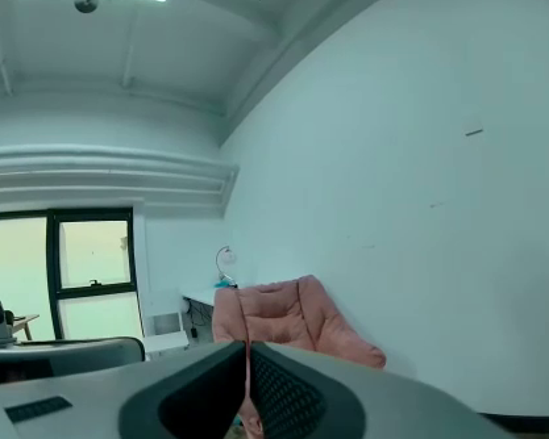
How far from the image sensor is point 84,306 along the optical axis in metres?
1.320

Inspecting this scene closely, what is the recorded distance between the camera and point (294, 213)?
147.9 cm

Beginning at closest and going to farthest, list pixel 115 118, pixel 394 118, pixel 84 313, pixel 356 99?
pixel 394 118 < pixel 356 99 < pixel 84 313 < pixel 115 118

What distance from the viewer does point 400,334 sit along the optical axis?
839mm

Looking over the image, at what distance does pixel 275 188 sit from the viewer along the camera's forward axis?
5.395ft

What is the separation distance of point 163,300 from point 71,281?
1.015 metres

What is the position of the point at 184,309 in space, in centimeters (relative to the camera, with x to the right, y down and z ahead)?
(-86.9, 87.1, 169.1)

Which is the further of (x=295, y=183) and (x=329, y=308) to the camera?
(x=295, y=183)

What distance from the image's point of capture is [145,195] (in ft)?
6.015

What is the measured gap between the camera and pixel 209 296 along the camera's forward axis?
1.473 metres

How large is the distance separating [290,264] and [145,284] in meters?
1.380

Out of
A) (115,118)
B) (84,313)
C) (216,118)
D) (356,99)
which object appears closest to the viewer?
(356,99)

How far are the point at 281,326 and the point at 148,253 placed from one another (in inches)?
59.26

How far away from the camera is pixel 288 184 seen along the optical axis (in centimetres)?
153.4

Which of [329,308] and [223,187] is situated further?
[223,187]

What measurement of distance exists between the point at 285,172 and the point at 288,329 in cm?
112.5

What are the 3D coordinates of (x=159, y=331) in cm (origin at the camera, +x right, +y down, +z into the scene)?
(-108.8, 106.1, 152.3)

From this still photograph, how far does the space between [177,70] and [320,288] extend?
269.4 cm

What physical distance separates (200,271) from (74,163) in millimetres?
1583

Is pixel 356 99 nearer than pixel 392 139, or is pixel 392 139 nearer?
pixel 392 139

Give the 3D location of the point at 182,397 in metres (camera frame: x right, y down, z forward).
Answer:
(-0.034, 0.066, 0.052)

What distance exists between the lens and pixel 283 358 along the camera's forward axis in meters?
0.083

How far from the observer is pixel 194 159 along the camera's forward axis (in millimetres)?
1744
